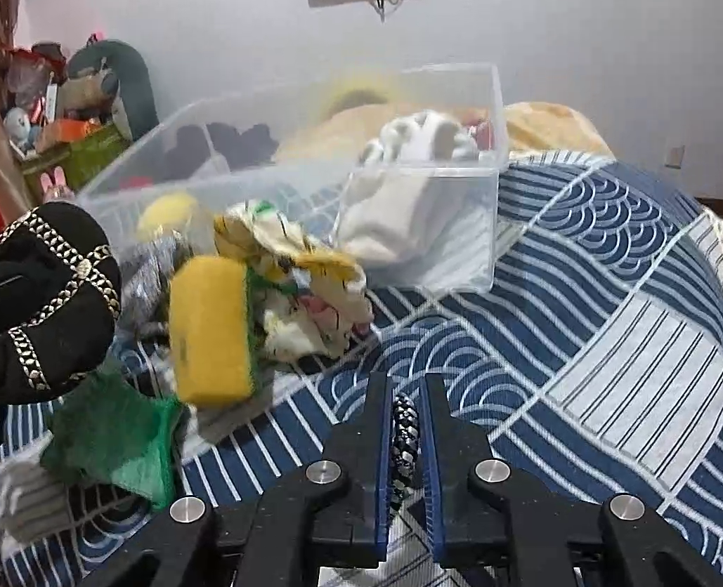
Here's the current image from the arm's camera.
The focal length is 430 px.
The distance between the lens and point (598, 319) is 7.2 inches.
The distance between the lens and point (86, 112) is 57.8 inches.
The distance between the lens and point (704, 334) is 6.0 inches.
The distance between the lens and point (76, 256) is 6.5 inches.
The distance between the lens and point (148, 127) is 62.5 inches.
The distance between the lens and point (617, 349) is 6.7 inches.
